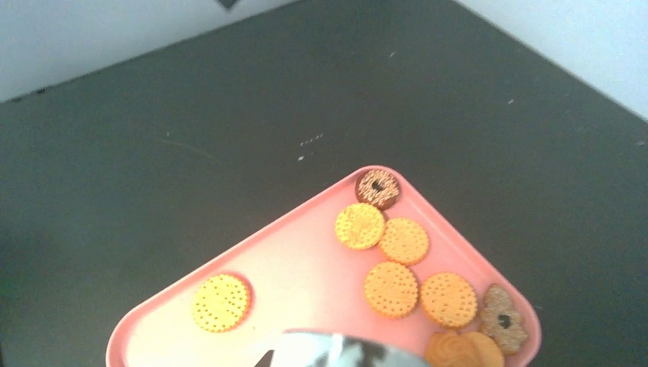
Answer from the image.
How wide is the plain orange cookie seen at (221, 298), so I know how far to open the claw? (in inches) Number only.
1.8
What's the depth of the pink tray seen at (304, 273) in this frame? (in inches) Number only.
11.9
